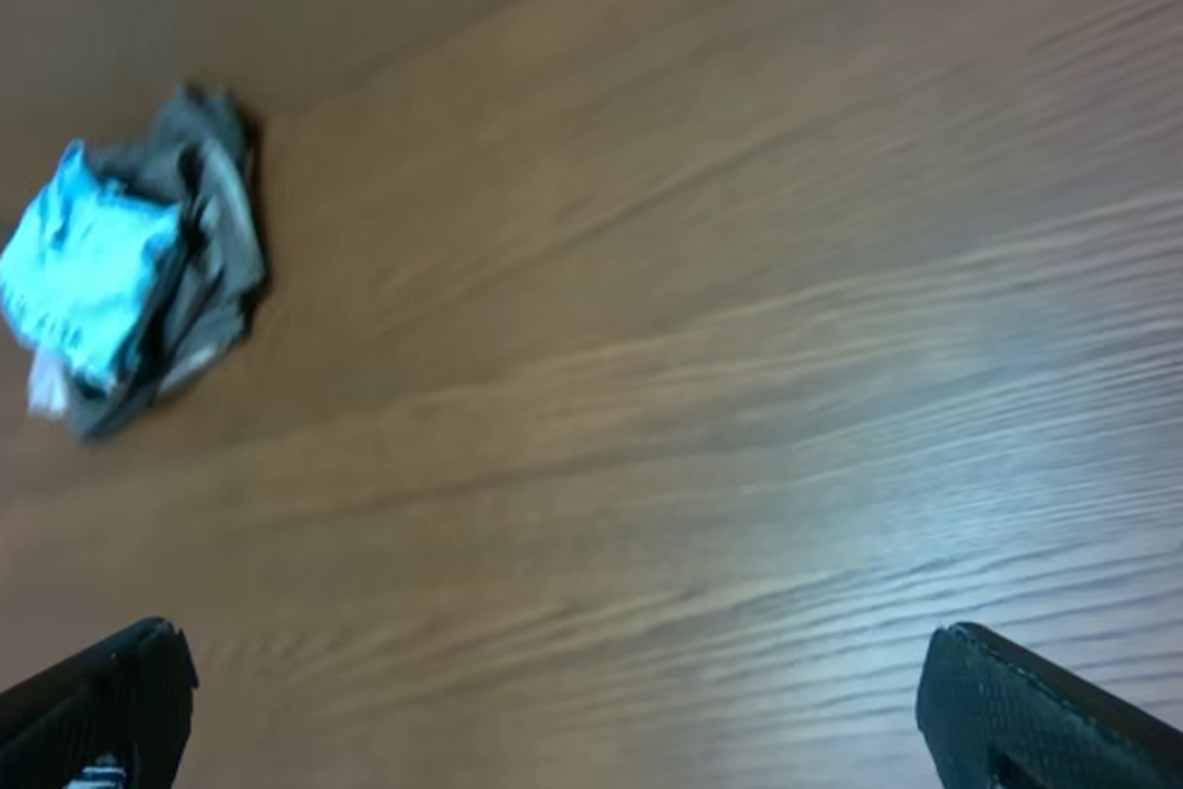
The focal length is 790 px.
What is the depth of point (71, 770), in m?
0.073
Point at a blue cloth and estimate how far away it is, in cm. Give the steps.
Position in the image: (76, 269)
Edge pixels: (39, 349), (135, 199)
Size in pixels = sqrt((135 - 39)^2 + (349 - 199)^2) = 178 px
Real size ≈ 16.7 cm
Depth = focal length * real size / size in pixels = 790 * 16.7 / 178 = 74.1 cm
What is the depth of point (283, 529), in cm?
61.6
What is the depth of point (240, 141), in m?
0.798
